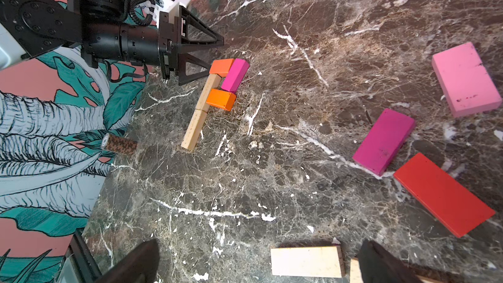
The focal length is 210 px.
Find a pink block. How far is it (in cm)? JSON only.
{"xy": [472, 94], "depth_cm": 17.7}
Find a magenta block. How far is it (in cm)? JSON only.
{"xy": [240, 66], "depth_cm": 37.3}
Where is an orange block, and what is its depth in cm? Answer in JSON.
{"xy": [221, 99], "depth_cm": 37.4}
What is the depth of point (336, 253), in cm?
19.8
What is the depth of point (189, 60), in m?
0.427
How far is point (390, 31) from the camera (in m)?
0.251
